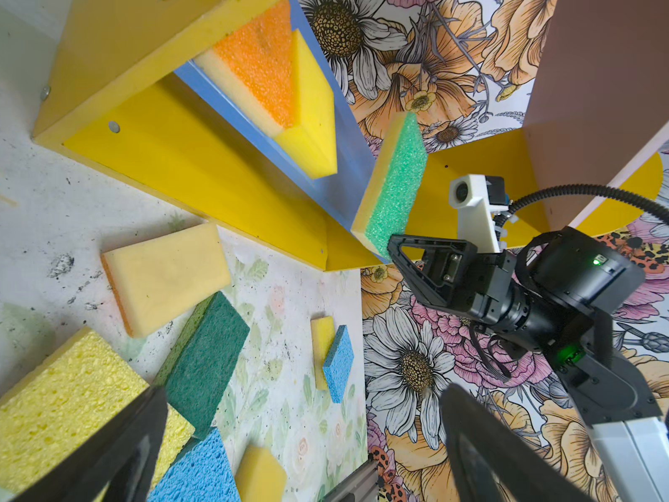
Distance between the point at 451,367 and the dark green sponge located at 203,356 please
Give it in inches. Use a full sentence. The vector from the point at 451,367 to the dark green sponge located at 203,356 has a length of 28.3 inches.
Camera distance of the coarse yellow sponge located at 57,404 in inches? Use a full sentence. In this image, the depth of the coarse yellow sponge located at 57,404 is roughly 6.2 inches.
What's the depth of the point at 192,428 in this frame in inches? Use a full sentence. The picture puts the point at 192,428 at a depth of 9.2 inches.
Would you say the point at 391,35 sits under 40 inches away from the camera? Yes.
Nearer to camera: the point at 197,245, or the point at 432,370? Use a full sentence. Of the point at 197,245 and the point at 432,370, nearest the camera position is the point at 197,245.
